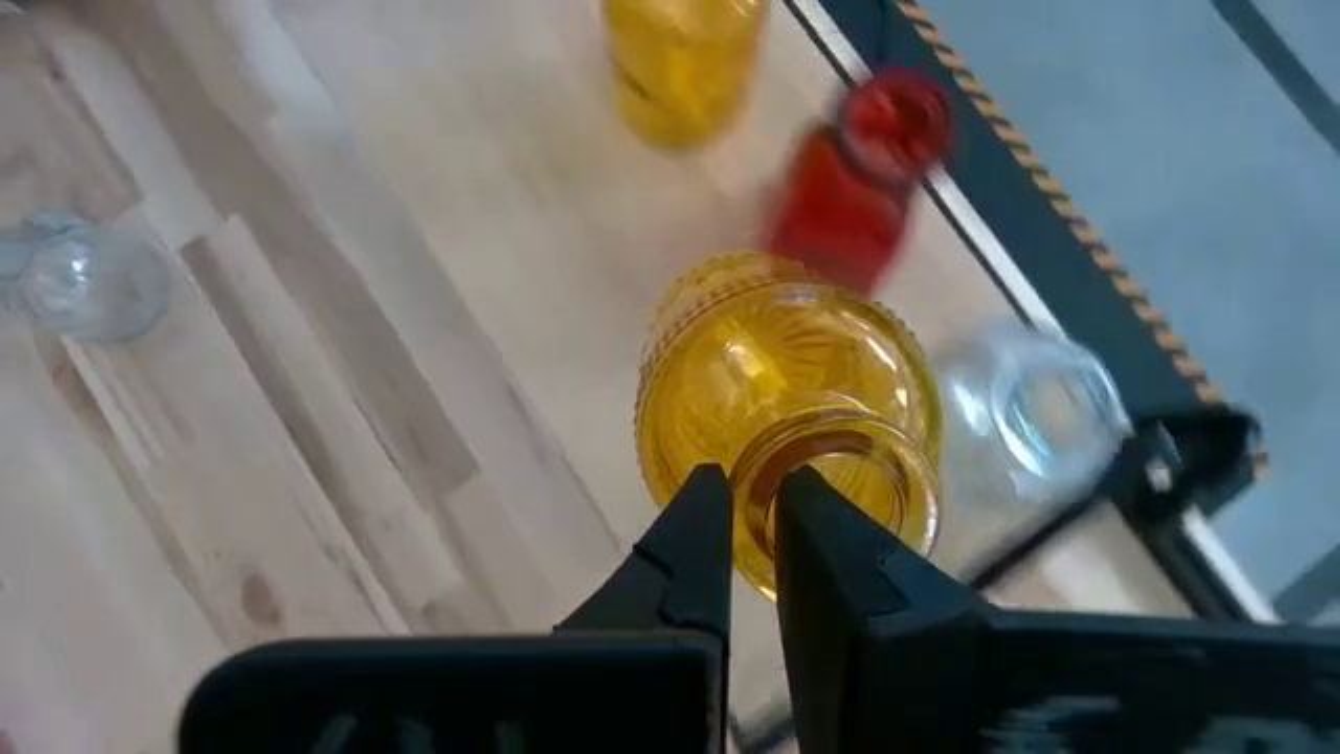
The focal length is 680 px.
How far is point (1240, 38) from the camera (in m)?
1.400
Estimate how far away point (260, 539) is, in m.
0.412
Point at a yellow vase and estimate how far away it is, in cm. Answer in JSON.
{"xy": [681, 40], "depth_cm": 23.4}
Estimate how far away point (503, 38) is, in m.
0.305
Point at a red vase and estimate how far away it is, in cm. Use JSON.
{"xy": [863, 160], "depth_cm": 19.2}
